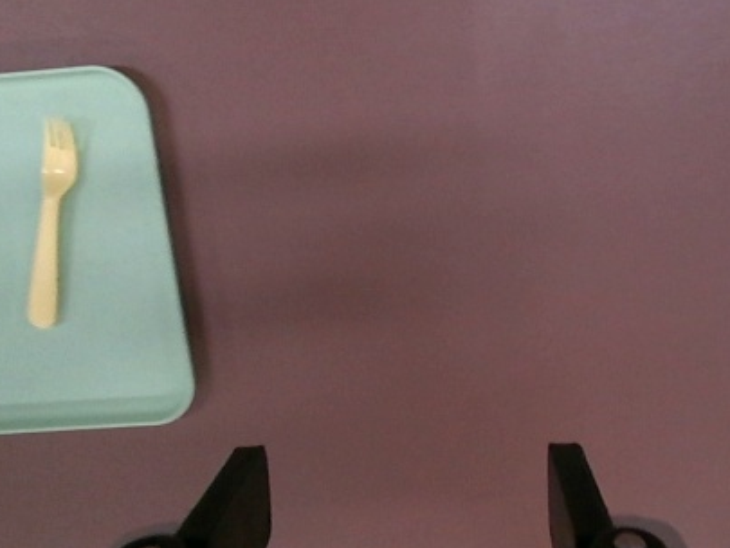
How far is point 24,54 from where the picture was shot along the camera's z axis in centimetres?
49.8

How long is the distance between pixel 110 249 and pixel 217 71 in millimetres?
153

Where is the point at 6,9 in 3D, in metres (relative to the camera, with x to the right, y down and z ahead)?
(-0.242, -0.180, 0.490)

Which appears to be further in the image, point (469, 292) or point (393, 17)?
point (469, 292)

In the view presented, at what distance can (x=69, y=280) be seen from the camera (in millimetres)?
541

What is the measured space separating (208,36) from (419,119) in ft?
0.499

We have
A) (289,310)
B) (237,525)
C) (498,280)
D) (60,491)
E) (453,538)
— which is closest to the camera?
(237,525)

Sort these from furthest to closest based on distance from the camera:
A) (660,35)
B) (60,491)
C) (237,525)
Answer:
(60,491)
(660,35)
(237,525)

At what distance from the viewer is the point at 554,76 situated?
0.445 metres

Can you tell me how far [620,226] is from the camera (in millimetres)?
468

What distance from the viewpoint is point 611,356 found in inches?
19.61

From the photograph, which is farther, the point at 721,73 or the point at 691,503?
the point at 691,503

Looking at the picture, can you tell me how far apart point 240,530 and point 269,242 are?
380 millimetres

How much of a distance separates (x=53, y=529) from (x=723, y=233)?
57.4cm

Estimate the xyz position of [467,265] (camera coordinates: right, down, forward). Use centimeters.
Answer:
(7.4, -0.6, 49.4)

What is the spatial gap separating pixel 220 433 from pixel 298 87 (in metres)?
0.273

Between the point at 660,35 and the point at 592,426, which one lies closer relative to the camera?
the point at 660,35

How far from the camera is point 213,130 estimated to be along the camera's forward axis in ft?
1.618

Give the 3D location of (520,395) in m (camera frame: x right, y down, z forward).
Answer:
(0.116, 0.091, 0.519)

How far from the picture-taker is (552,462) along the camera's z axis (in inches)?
5.75

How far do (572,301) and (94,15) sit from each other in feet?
1.259

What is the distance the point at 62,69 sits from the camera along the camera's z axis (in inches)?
19.17

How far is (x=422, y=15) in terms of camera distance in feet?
1.466
